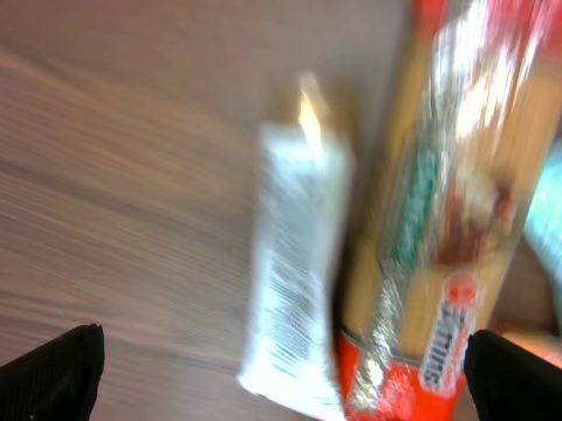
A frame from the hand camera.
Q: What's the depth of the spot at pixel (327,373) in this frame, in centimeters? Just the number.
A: 23.6
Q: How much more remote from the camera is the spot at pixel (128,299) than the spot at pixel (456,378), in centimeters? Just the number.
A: 5.5
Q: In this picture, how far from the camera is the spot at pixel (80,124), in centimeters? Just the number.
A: 23.5
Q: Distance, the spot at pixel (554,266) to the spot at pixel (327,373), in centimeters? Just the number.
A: 15.1
